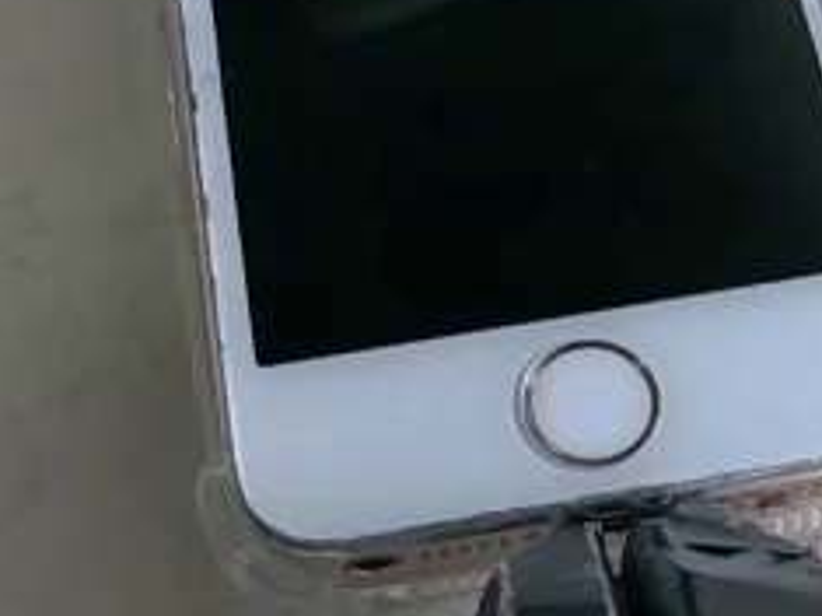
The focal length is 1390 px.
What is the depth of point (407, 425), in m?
0.106
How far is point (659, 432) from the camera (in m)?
0.108
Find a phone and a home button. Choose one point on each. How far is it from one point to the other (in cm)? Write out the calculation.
Phone: pixel (550, 239), depth ≈ 11.0 cm
Home button: pixel (589, 400), depth ≈ 10.8 cm
Offset in the image plane ≈ 1.3 cm
Depth offset = 11.0 - 10.8 = 0.2 cm
Total distance = √(offset in the image plane² + depth offset²) = √(1.3² + 0.2²) = 1.3 cm
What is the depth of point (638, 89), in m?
0.116
